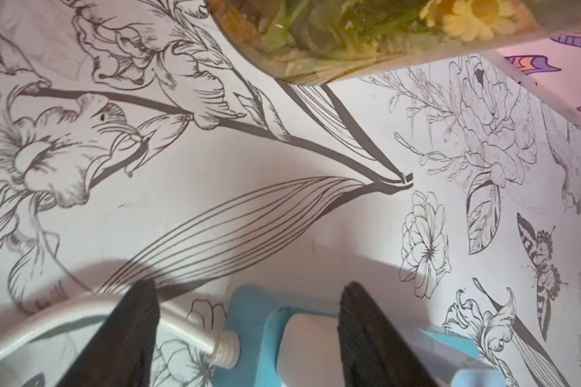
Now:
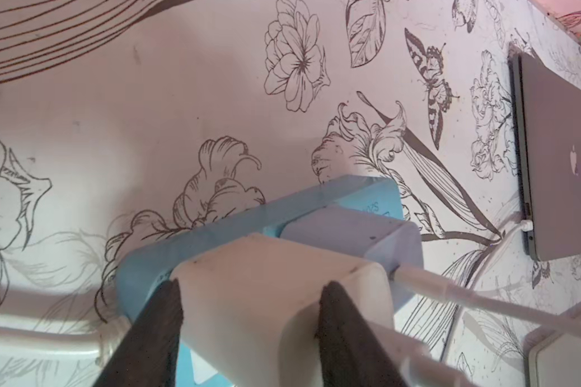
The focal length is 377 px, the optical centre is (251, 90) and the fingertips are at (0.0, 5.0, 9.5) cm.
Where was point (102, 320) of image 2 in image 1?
out of view
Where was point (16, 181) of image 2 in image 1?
[232, 354]
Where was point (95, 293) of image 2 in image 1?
out of view
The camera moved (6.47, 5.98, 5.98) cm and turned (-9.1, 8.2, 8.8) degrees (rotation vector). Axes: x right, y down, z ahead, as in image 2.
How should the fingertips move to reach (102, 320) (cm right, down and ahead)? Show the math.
Match in image 1: out of view, so can't triangulate
Depth by eye ≈ 14.7 cm
Right of the camera ≈ -5.8 cm
Down from the camera ≈ 8.4 cm
From the fingertips = (right, down, depth) - fingertips = (-5.8, 8.4, 14.7) - (0.0, 5.0, 9.5) = (-5.8, 3.4, 5.2) cm
Is that point where the fingertips would close? no
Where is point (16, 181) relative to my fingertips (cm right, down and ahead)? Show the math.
Match in image 1: (232, 354)
Lens distortion: small
Without the rotation = (232, 354) rotated by (9.1, -8.2, -8.8) degrees = (215, 279)
Parallax in x = 215 - 16 = 199 px
Pixels from centre = 215 - 251 = -36 px
Depth = (focal length * move right - pixels from centre * move ahead) / parallax = (377 * 6.47 - (-36) * 5.98) / 199 = (2439.19 - (-215.28)) / 199 = 2654.47 / 199 = 13.3 cm
Right of the camera ≈ -8.2 cm
Down from the camera ≈ 3.0 cm
From the fingertips = (right, down, depth) - fingertips = (-8.2, 3.0, 13.3) - (0.0, 5.0, 9.5) = (-8.2, -2.0, 3.8) cm
Is that point where the fingertips would close? no
